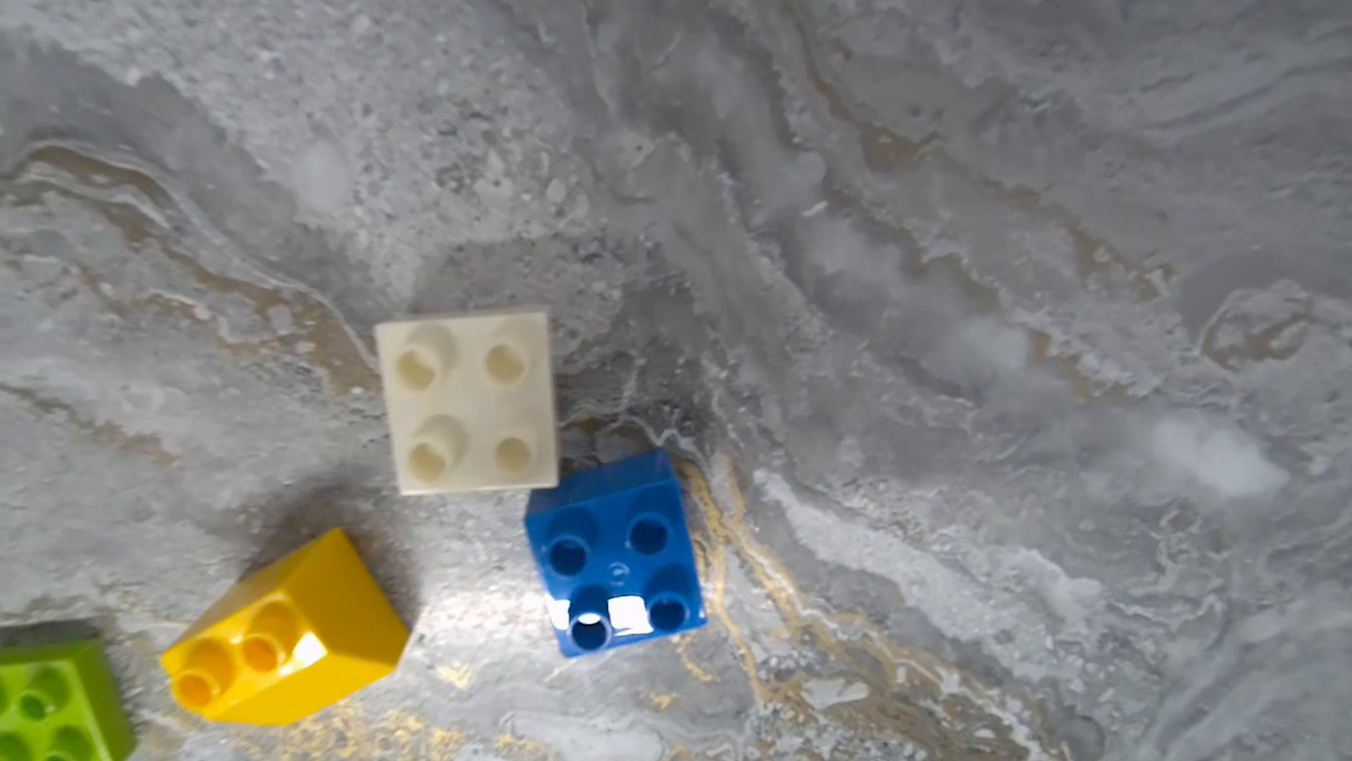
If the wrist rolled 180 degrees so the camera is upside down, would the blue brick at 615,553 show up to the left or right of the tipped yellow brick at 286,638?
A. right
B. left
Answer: B
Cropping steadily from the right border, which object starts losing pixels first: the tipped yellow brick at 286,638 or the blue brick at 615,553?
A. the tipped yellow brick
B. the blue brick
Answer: B
